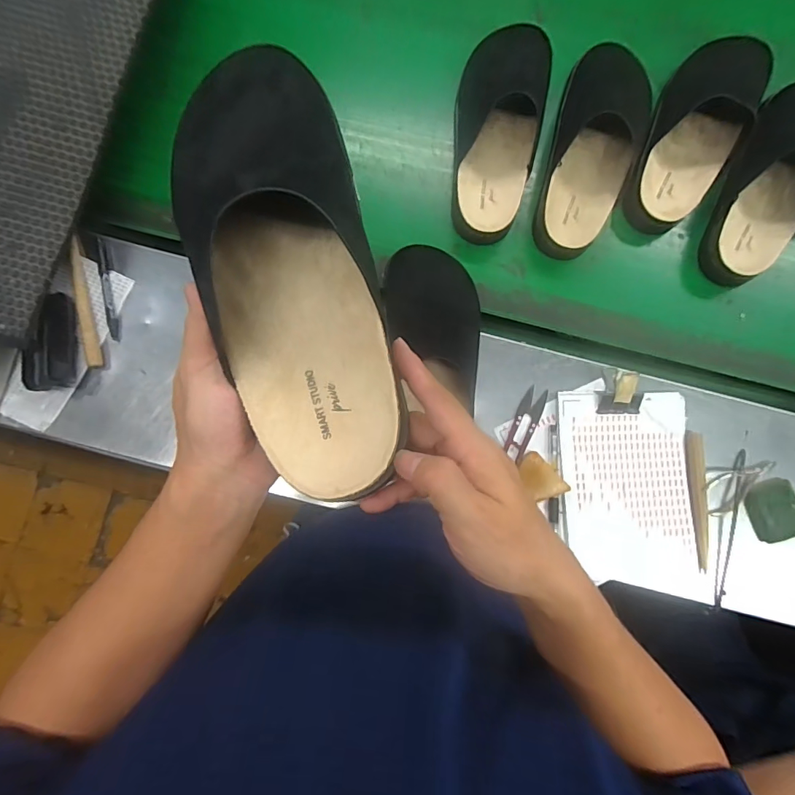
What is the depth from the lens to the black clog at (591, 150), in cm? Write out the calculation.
Edge pixels: (621, 45), (568, 259)
Physical span across the line of sight ≈ 27.3 cm
Span in the image = √((621 - 568)² + (259 - 45)²) = 220 px
Focal length ≈ 450 px
Distance = focal length × physical span / span in the image = 450 × 27.3 / 220 = 55.8 cm
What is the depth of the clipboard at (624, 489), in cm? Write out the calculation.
Edge pixels: (600, 378), (625, 583)
Physical span across the line of sight ≈ 23.5 cm
Span in the image = √((625 - 600)² + (583 - 378)²) = 207 px
Distance = focal length × physical span / span in the image = 450 × 23.5 / 207 = 51.1 cm
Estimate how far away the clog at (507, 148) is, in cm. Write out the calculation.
Edge pixels: (517, 23), (475, 243)
Physical span across the line of sight ≈ 27.3 cm
Span in the image = √((517 - 475)² + (243 - 23)²) = 224 px
Distance = focal length × physical span / span in the image = 450 × 27.3 / 224 = 54.8 cm
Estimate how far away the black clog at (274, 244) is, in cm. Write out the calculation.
Edge pixels: (230, 54), (343, 501)
Physical span across the line of sight ≈ 24.9 cm
Span in the image = √((343 - 230)² + (501 - 54)²) = 461 px
Distance = focal length × physical span / span in the image = 450 × 24.9 / 461 = 24.3 cm
